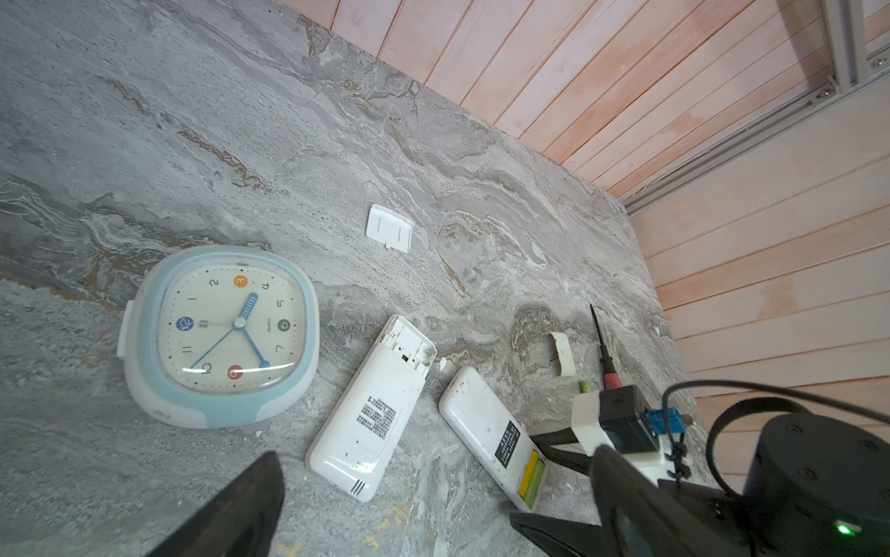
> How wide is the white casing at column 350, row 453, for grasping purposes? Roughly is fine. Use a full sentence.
The white casing at column 350, row 453 is roughly 5 cm across.
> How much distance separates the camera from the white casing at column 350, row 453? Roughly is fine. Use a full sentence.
The white casing at column 350, row 453 lies at roughly 21 cm from the camera.
